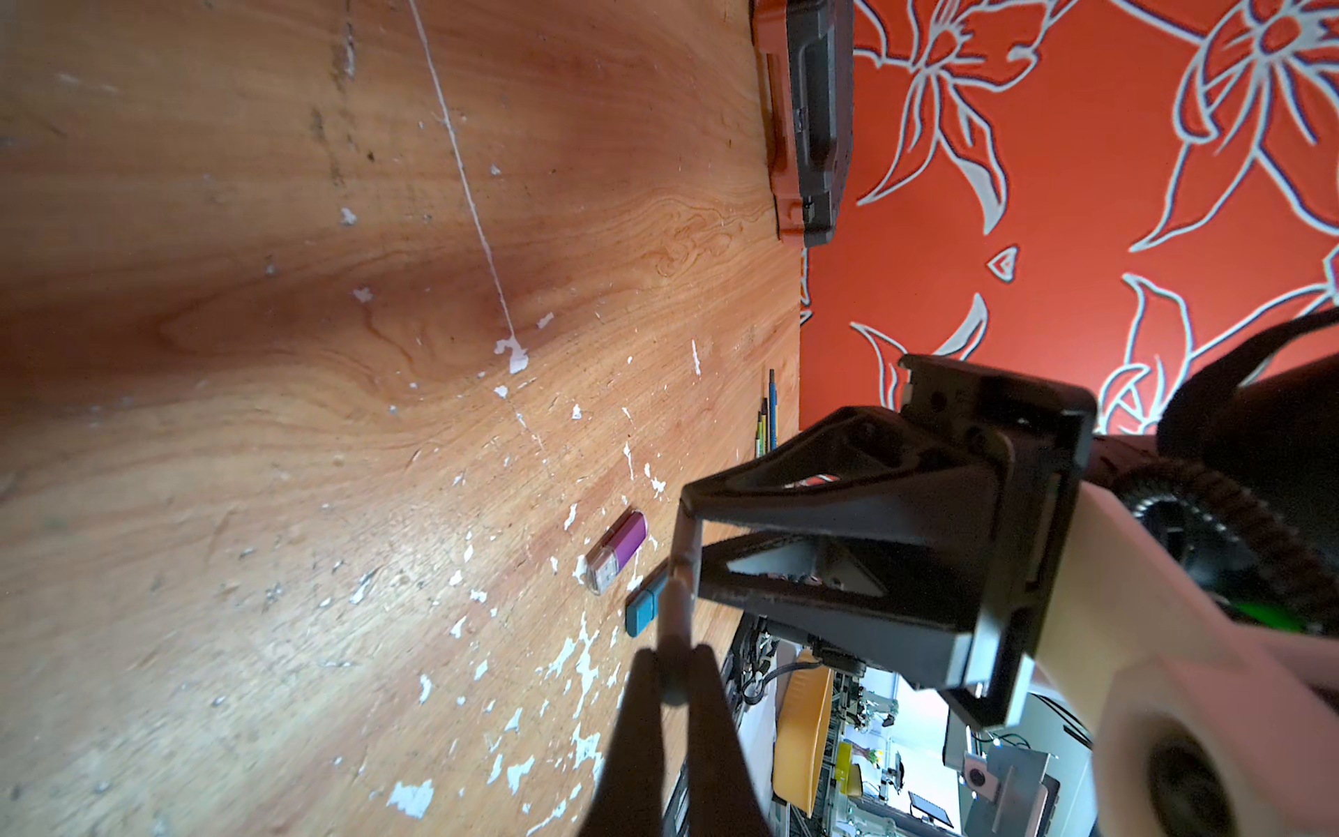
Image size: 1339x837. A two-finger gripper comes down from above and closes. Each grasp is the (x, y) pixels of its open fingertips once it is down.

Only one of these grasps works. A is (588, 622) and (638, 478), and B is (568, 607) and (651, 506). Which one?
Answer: B

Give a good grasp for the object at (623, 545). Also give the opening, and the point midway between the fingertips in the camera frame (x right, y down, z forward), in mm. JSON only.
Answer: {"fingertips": [[610, 517], [620, 579]], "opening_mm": 37, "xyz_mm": [-32, 70, 245]}

